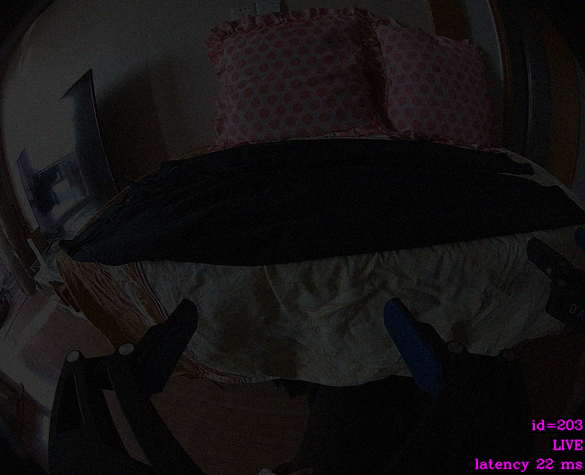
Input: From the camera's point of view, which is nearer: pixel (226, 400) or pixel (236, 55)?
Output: pixel (236, 55)
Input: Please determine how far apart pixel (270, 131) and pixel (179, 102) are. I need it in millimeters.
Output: 414 mm
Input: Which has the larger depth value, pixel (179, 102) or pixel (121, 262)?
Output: pixel (179, 102)
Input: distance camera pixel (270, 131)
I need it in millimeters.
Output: 554 mm
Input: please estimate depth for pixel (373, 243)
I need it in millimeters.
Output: 164 mm
